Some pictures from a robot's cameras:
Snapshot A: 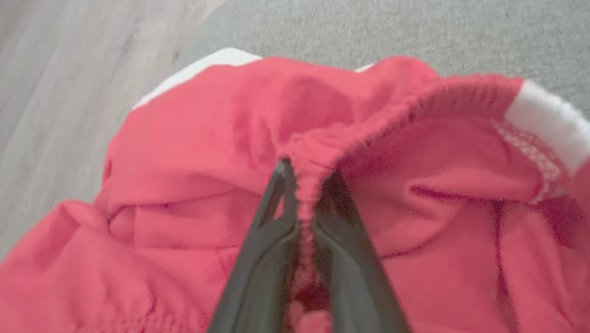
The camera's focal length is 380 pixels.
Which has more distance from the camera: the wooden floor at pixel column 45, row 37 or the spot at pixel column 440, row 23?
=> the wooden floor at pixel column 45, row 37
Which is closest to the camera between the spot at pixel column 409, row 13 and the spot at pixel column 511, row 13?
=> the spot at pixel column 511, row 13
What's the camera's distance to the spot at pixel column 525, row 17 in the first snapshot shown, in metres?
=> roughly 0.164 m
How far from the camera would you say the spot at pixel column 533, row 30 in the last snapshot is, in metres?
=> roughly 0.159 m
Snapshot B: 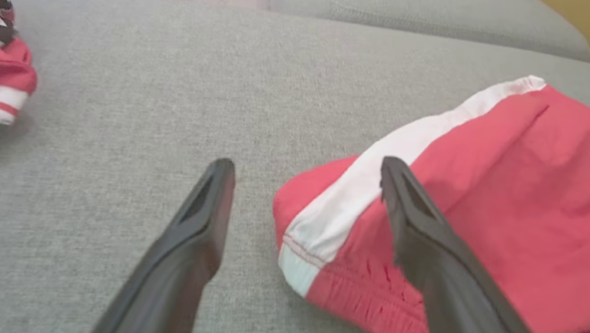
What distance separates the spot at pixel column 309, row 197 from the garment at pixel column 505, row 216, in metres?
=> roughly 0.098 m
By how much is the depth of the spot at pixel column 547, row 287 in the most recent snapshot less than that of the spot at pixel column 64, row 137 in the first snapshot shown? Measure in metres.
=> 0.754 m
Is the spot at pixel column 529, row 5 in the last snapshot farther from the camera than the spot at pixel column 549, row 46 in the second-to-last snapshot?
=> yes
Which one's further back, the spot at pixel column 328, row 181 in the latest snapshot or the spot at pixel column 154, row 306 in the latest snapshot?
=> the spot at pixel column 328, row 181 in the latest snapshot
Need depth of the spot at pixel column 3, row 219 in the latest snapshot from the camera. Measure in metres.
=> roughly 0.165 m
